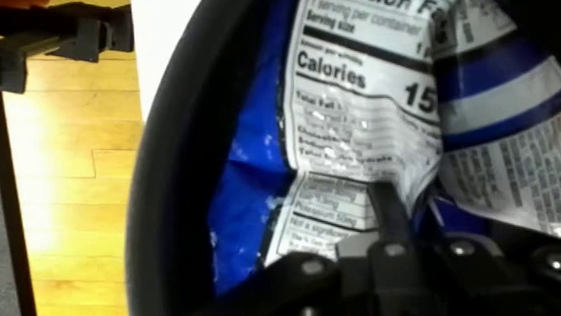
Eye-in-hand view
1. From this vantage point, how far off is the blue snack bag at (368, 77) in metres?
0.153 meters.
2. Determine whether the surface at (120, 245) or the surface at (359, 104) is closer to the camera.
The surface at (359, 104).
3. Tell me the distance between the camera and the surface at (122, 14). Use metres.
0.319 meters.
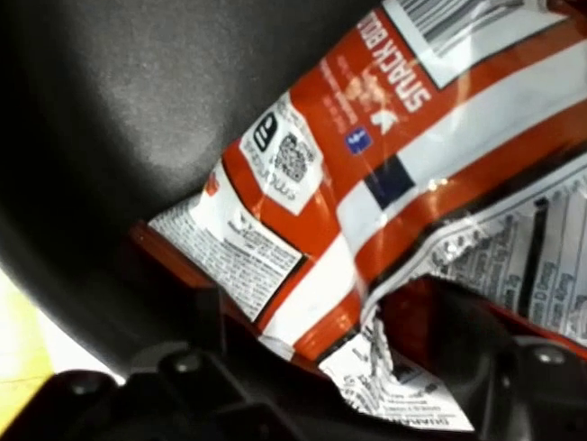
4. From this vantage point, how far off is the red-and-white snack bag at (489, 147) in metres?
0.149 meters.
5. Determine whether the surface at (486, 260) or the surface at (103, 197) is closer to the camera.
The surface at (486, 260).
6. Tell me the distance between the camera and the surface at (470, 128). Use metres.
0.150 meters.
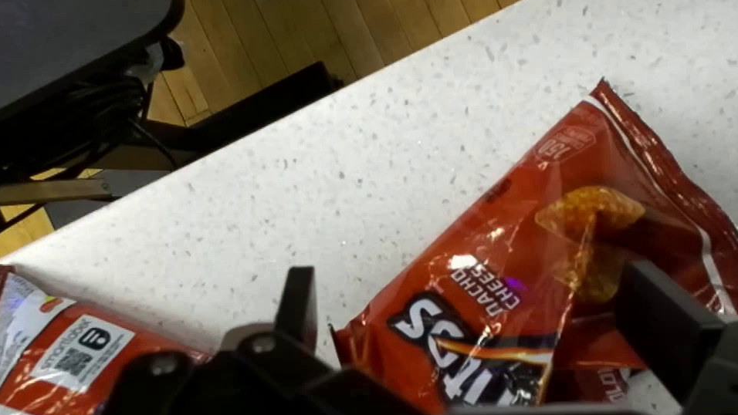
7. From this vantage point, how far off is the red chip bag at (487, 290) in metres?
0.188 meters.
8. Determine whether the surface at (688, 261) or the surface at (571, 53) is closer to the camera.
The surface at (688, 261).
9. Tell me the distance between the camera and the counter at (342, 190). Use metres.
0.238 meters.
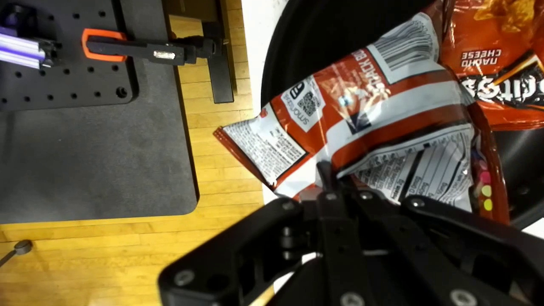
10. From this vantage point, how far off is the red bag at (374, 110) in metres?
0.154 meters.
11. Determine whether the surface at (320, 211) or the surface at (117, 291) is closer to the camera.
The surface at (320, 211).
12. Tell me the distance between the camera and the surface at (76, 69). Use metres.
0.322 meters.
